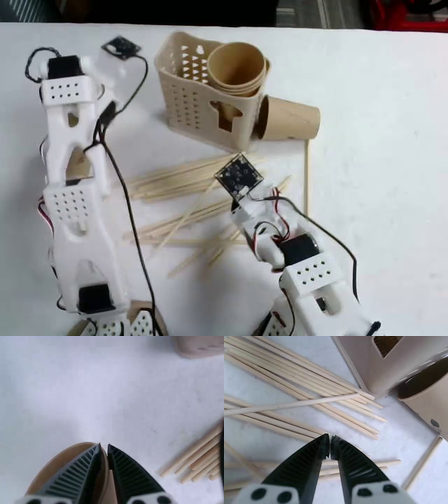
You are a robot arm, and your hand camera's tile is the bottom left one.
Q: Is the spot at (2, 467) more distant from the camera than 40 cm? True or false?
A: false
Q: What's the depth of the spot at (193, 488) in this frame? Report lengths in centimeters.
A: 19 cm from the camera.
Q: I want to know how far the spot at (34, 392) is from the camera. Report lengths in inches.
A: Somewhere near 7 in.
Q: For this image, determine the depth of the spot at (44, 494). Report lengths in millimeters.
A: Depth: 79 mm.
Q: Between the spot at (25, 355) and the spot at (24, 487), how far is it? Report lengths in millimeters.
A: I'd say 175 mm.
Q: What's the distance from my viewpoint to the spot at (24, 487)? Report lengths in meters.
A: Maybe 0.22 m.
